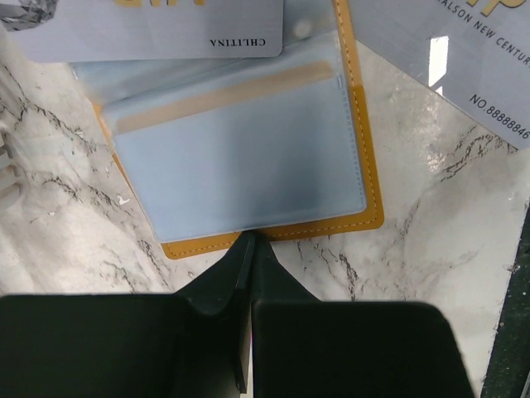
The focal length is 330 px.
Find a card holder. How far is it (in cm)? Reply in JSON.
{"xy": [260, 145], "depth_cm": 12.2}
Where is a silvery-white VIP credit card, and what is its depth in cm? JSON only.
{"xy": [466, 49], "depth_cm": 10.2}
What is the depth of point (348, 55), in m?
0.11
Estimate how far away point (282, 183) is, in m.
0.13
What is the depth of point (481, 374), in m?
0.17
